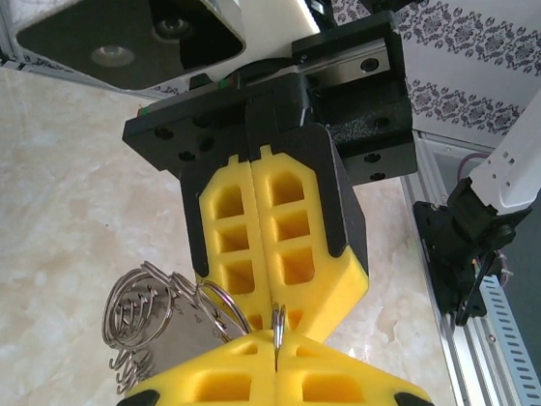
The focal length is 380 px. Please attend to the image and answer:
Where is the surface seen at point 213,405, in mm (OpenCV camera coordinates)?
(-9, 33, 60)

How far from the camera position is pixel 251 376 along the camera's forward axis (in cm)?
7.0

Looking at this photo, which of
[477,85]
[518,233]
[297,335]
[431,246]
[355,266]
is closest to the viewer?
[297,335]

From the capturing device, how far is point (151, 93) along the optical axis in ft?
2.216

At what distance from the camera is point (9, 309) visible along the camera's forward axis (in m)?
0.389

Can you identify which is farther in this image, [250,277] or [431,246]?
[431,246]

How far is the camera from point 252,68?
137 mm

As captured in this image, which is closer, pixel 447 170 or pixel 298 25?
pixel 298 25

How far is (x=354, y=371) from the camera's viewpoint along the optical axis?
0.071 meters

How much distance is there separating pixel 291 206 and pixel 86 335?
366 millimetres

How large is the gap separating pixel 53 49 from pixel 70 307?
0.390m

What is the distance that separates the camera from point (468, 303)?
0.507 metres

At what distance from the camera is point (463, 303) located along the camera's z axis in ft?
1.680

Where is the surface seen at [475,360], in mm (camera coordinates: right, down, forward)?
(263, 201, 475)

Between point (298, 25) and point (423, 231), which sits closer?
point (298, 25)

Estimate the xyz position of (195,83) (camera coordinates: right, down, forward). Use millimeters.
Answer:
(-29, -46, 147)

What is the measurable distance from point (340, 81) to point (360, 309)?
0.405 meters

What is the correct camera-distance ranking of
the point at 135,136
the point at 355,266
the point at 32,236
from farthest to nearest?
the point at 32,236 > the point at 135,136 > the point at 355,266

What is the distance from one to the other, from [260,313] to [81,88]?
652 millimetres

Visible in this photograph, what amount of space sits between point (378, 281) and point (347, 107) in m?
0.423

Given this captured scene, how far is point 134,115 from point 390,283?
47.6 centimetres

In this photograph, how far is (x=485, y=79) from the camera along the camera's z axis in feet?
2.306

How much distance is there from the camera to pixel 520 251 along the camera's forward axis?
2.056 feet
